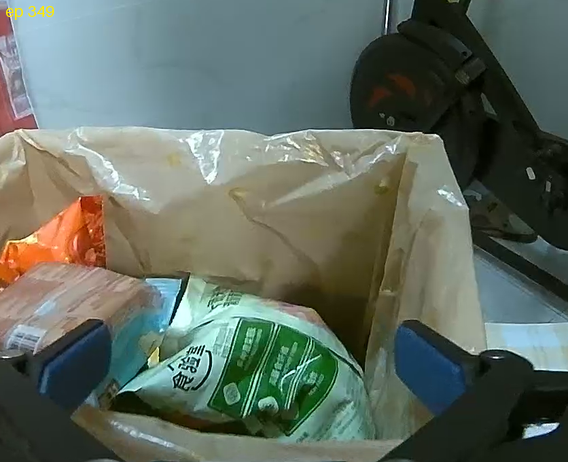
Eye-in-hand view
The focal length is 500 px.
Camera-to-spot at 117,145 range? 0.313 metres
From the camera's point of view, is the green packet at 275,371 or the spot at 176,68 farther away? The spot at 176,68
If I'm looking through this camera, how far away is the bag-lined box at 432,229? 0.212 metres
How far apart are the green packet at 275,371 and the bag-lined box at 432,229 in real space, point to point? 0.111 metres
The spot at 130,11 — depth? 1.074 metres
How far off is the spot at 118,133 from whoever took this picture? 0.318 metres
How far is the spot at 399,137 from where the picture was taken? 0.273 metres
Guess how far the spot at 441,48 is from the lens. 1.120 metres
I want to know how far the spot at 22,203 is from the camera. 0.331 metres
